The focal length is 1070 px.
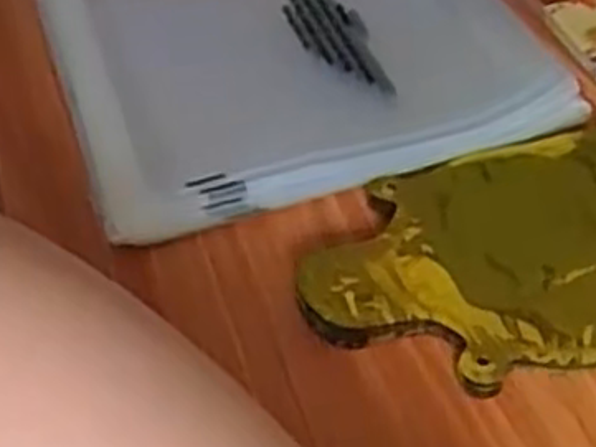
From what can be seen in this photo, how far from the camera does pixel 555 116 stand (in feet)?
1.418

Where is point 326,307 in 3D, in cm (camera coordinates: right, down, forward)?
(1.0, 2.8, 36.5)

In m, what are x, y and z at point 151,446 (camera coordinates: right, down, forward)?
(-0.036, 0.054, 0.264)

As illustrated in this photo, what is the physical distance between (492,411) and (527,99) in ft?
0.476

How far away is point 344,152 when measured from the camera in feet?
1.394

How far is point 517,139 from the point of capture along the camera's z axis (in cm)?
43.4

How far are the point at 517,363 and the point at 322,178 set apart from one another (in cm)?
11.4

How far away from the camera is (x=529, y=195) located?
39.9 cm

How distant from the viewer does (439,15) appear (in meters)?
0.494

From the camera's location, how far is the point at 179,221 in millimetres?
413

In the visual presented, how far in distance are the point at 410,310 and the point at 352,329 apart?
21mm

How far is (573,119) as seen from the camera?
43.4 cm

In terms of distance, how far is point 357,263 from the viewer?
382 millimetres

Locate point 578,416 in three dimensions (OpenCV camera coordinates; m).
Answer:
(0.089, 0.061, 0.339)

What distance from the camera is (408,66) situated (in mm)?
490

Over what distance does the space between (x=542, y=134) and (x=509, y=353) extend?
0.385 feet

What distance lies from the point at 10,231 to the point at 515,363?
0.548 ft

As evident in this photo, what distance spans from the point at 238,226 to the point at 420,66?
0.129 meters
